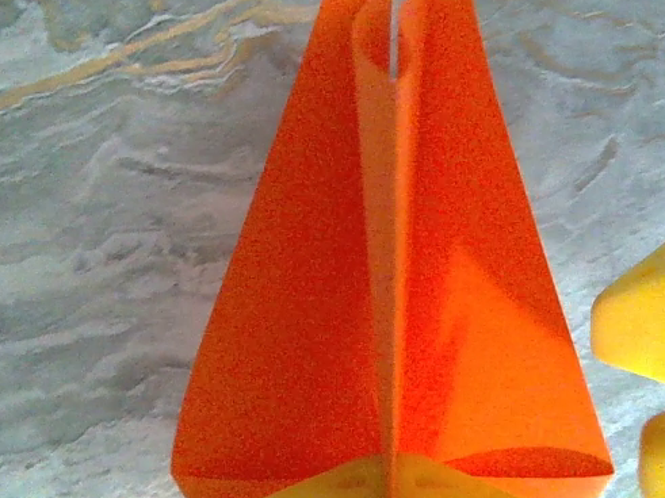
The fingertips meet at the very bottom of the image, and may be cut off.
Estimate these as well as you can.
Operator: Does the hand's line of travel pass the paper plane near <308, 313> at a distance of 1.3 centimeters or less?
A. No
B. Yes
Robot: A.
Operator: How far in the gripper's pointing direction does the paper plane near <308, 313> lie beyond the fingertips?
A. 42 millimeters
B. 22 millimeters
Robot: B.
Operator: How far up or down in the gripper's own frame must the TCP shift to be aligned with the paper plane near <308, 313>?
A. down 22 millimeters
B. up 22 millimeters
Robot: B.
